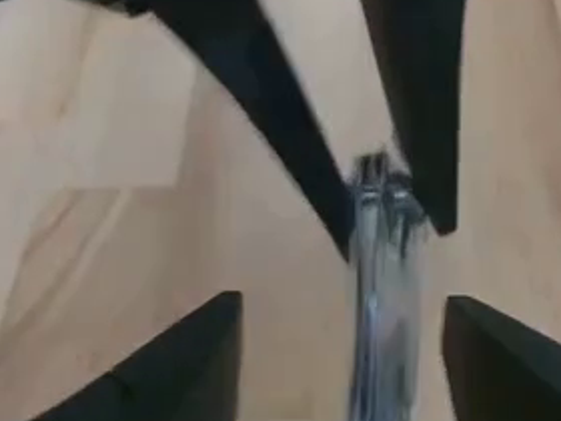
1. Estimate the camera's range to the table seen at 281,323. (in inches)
About 7 inches.
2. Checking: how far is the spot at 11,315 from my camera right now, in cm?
19 centimetres from the camera.
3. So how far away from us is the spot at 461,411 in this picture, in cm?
Close to 10 centimetres.
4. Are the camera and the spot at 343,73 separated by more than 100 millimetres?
Yes
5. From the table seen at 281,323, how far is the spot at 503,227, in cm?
~7 centimetres
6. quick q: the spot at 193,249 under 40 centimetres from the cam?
Yes
